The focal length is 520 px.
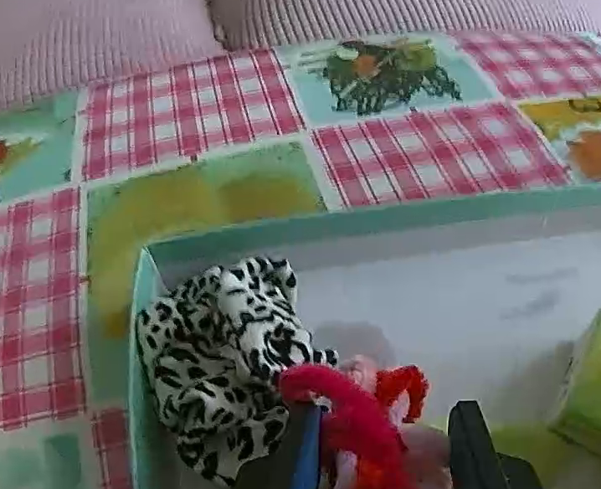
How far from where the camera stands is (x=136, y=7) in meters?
0.406

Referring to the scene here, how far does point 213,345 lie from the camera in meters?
0.157

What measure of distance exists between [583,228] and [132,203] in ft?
0.693

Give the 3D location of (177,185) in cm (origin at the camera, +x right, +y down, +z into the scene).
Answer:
(-6.0, -2.9, 24.5)

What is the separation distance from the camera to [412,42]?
0.323 metres

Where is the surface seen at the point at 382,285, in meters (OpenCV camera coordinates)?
(0.032, 0.016, 0.198)

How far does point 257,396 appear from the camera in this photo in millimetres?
142

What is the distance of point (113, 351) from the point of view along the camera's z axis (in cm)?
19.1

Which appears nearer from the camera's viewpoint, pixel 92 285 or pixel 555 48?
pixel 92 285

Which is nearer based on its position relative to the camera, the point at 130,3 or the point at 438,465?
the point at 438,465

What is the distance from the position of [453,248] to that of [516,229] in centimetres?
3.0

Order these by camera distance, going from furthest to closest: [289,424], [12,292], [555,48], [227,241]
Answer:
1. [555,48]
2. [12,292]
3. [227,241]
4. [289,424]

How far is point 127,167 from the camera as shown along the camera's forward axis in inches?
10.01

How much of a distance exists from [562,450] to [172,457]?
133 millimetres

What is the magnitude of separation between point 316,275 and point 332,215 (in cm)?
2.7

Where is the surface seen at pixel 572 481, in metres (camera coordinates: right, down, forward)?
(0.091, 0.081, 0.143)

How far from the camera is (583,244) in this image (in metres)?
0.206

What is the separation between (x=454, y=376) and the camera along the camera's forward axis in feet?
0.568

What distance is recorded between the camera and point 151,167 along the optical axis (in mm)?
254

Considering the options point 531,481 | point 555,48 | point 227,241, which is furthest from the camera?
point 555,48

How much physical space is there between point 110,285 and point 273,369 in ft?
0.349

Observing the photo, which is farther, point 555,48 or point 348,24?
point 348,24

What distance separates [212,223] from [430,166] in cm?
10.9
